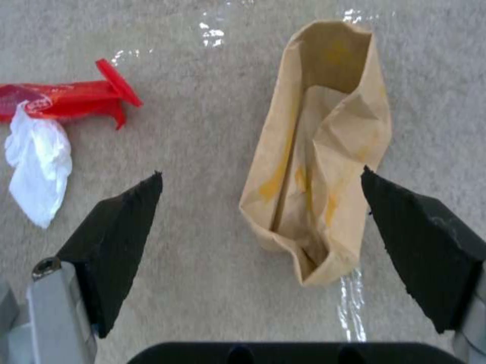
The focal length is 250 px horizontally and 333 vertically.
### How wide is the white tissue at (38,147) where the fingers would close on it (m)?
0.083

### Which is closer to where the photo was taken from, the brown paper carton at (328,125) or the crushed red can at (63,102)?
brown paper carton

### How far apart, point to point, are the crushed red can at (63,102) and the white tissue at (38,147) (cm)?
5.5

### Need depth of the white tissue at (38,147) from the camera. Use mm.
286

